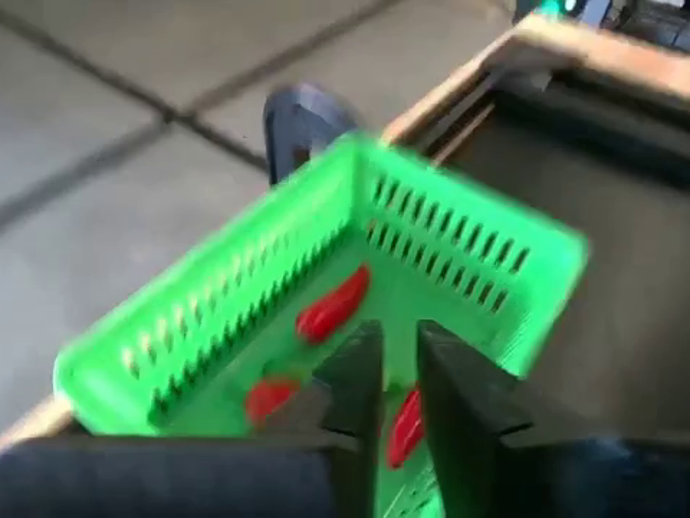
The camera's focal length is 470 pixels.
The depth at the green basket at 331,274 is 0.225 m.
The distance of the green basket at 331,274 from pixel 400,199 is about 0.049 m.
Of pixel 496,370 and pixel 400,199, the camera is closer to pixel 496,370.
The estimated depth of pixel 150,23 from the camera is 2.342 m.
